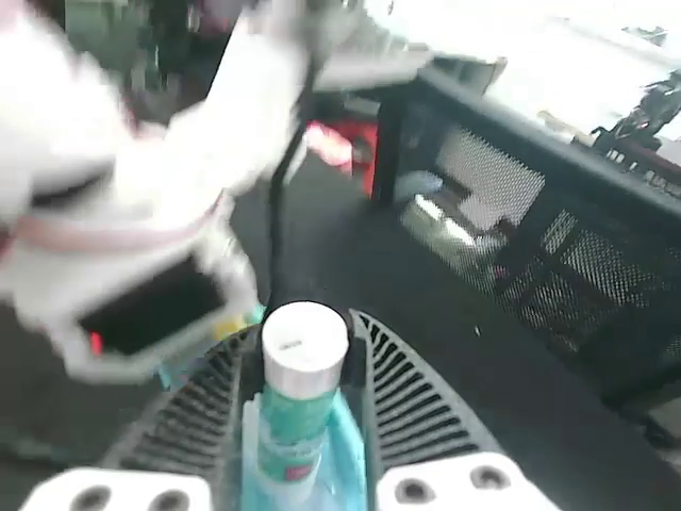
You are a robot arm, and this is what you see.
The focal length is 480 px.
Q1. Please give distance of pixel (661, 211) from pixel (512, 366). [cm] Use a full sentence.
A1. In the real scene, pixel (661, 211) and pixel (512, 366) are separated by 18.7 centimetres, point to point.

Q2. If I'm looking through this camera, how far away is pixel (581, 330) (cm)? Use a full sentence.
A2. Relative to the camera, pixel (581, 330) sits at a depth of 51.4 centimetres.

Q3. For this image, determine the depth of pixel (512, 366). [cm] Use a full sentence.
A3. Pixel (512, 366) appears at a camera distance of 45.8 centimetres.

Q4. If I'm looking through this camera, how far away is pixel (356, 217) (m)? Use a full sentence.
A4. Pixel (356, 217) appears at a camera distance of 0.560 metres.

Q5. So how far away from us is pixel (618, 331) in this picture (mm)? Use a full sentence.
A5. Pixel (618, 331) has a depth from the camera of 491 millimetres.

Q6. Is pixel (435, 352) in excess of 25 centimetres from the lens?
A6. Yes

